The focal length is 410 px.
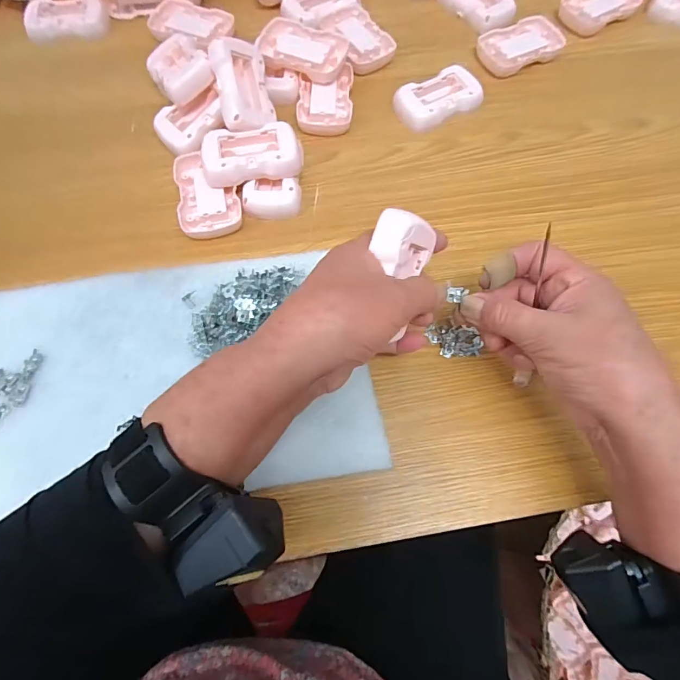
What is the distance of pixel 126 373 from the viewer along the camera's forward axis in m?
0.32

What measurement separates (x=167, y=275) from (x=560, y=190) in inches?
14.63

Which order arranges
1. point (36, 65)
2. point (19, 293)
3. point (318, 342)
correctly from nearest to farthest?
point (318, 342) < point (19, 293) < point (36, 65)

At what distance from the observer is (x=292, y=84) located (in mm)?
418

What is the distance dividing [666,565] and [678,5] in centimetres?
60.5

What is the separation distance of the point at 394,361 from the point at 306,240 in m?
0.14

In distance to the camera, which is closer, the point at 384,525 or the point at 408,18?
the point at 384,525

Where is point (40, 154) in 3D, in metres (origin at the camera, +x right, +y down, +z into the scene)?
(-0.411, -0.255, 0.558)

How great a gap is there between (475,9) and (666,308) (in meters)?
0.39

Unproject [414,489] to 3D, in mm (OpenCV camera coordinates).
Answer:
(54, 108, 295)

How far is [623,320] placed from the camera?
226 mm

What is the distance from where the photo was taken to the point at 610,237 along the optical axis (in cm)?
37.9

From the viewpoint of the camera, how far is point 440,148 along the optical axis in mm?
405

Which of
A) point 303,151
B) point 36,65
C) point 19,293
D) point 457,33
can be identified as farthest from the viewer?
point 36,65

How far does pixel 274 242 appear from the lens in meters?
0.37

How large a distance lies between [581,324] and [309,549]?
0.22 metres

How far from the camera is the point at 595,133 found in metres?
0.42

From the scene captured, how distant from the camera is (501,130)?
41.2cm

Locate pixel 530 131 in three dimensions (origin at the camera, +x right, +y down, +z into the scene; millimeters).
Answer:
(192, -211, 414)

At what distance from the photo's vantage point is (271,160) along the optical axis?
0.36m

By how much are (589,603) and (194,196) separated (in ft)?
1.37

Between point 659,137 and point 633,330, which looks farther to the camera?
point 659,137
